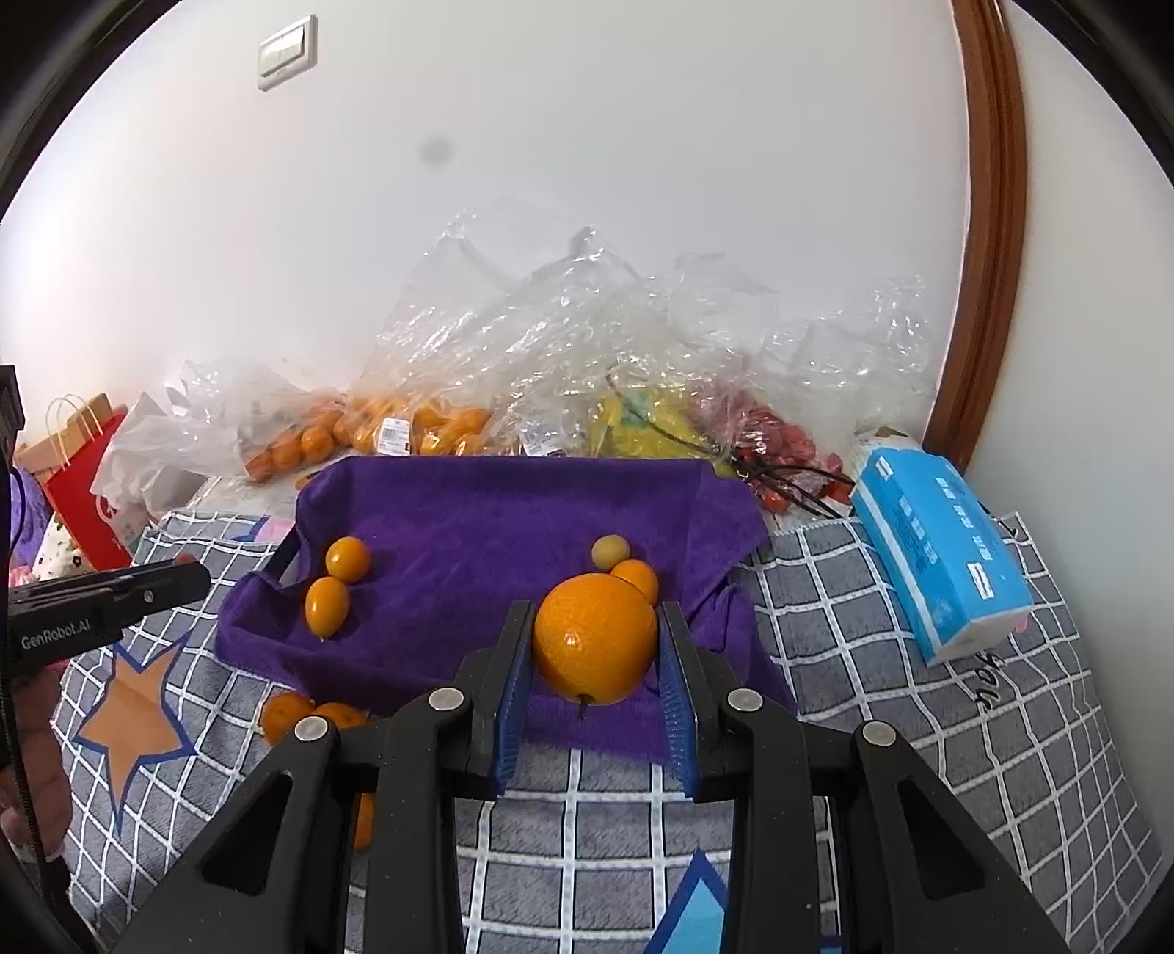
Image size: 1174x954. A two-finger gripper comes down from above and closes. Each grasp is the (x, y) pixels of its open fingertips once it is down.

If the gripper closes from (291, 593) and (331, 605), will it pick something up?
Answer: No

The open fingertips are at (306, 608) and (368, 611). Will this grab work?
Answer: Yes

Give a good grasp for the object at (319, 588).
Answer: [[293, 626], [378, 605]]

